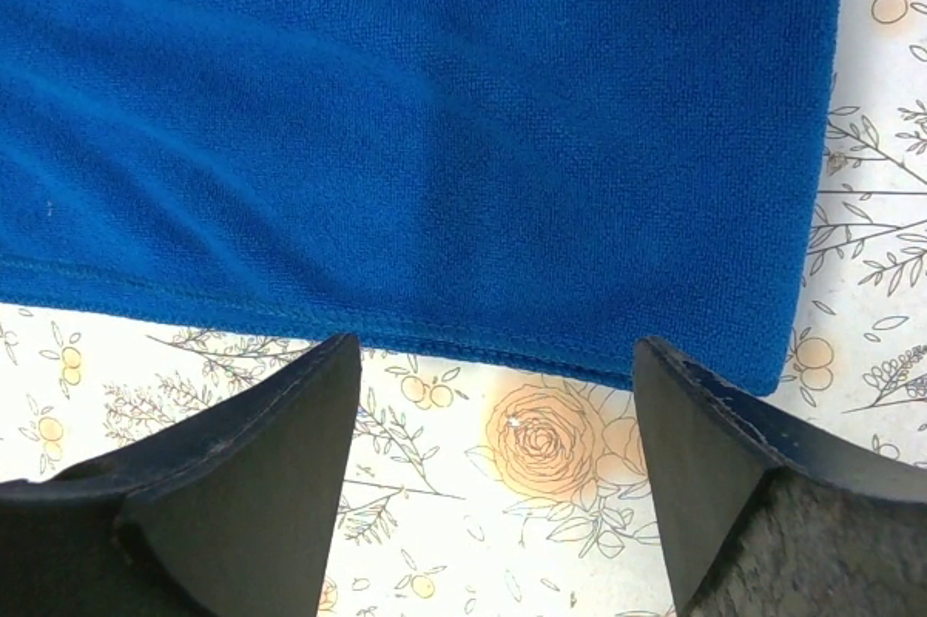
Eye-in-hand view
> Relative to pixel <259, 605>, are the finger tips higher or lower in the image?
Higher.
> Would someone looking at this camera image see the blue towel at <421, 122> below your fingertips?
No.
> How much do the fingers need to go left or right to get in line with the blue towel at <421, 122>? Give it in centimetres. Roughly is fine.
2 centimetres to the left.
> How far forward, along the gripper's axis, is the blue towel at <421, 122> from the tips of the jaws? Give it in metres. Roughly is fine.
0.08 metres.
